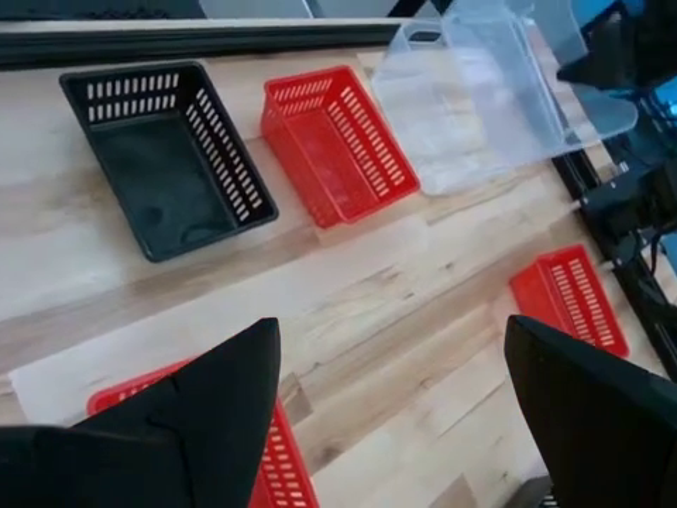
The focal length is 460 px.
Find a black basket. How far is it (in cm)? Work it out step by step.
Position in the image: (182, 175)
Edges: (130, 68), (214, 240)
Span in the image = √((214 − 130)² + (240 − 68)²) = 191 px
Real span ≈ 15.3 cm
Distance = focal length × real span ÷ span in the image = 460 × 15.3 ÷ 191 = 36.8 cm
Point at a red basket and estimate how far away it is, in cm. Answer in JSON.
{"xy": [326, 133], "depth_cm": 51.0}
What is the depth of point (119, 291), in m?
0.352
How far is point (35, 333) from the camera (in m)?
0.316
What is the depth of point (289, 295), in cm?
42.6
